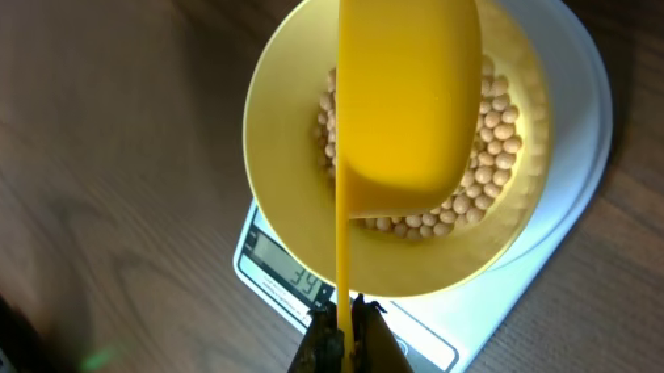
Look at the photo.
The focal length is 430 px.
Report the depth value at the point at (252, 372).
approx. 12.0 in
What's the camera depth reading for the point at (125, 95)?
approx. 13.6 in
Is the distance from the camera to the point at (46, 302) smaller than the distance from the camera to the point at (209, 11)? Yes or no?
no
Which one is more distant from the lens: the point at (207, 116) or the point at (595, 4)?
the point at (207, 116)
